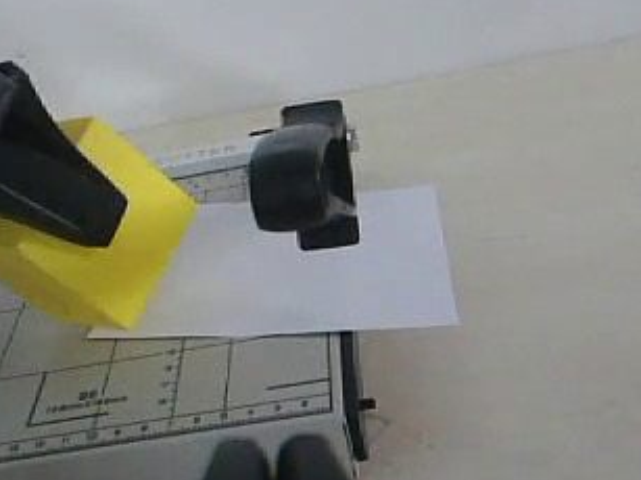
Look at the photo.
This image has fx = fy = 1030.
camera to the spot at pixel [44, 309] longer than camera to the spot at pixel [543, 130]?
=> no
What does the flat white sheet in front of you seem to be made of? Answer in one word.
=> Paper
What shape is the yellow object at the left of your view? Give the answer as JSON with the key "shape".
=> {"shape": "cube"}
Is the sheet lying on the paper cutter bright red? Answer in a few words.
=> No, it's white.
how far is the cube at [138, 243] from the paper at [310, 272] in real life
I need it in mm. No need to be exact. Number only.
=> 80
Estimate depth: the paper at [310, 272]. I need it in mm. No need to be exact. Number only.
=> 441
Quick one: depth of the cube at [138, 243] in mm? No need to be exact. Number only.
=> 399
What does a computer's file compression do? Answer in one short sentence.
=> It makes files take up less storage space.
